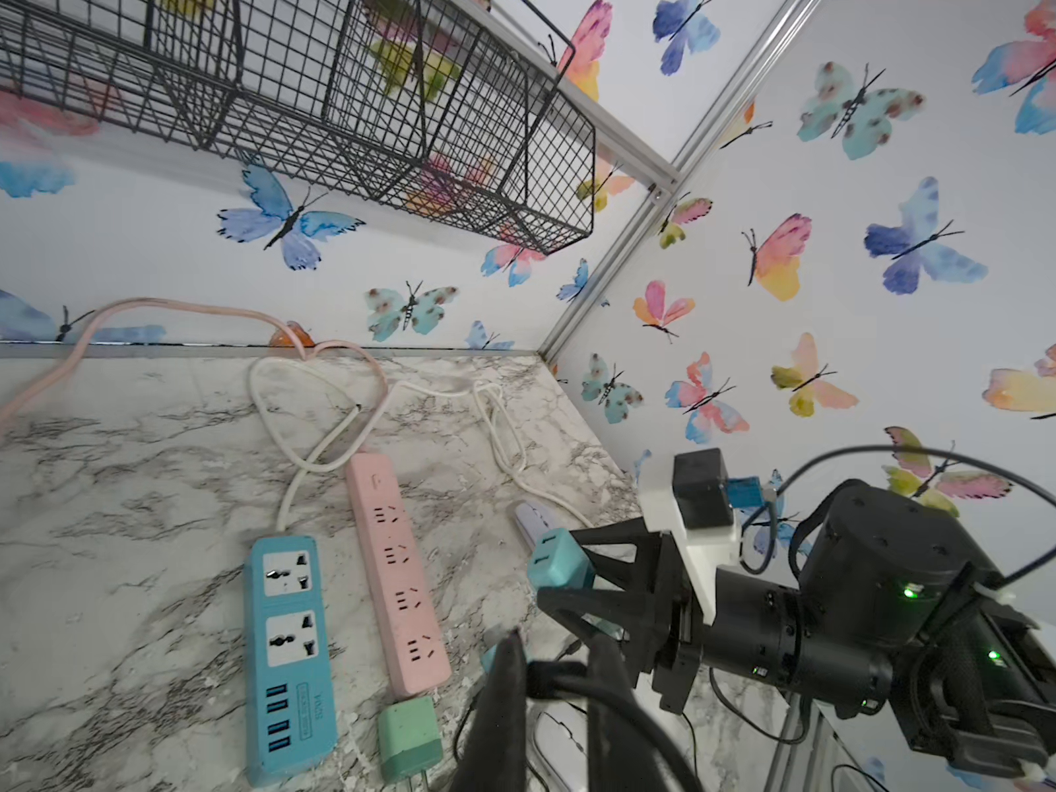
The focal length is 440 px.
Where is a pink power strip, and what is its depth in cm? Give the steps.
Location: (412, 639)
Edges: (368, 453), (424, 691)
Size in pixels = √((424 − 368)² + (691 − 453)²) = 244 px
True size ≈ 22.7 cm
Distance from the camera = focal length × true size ÷ size in pixels = 440 × 22.7 ÷ 244 = 40.9 cm
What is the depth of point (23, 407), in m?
0.356
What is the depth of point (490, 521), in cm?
57.2
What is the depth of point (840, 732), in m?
0.706
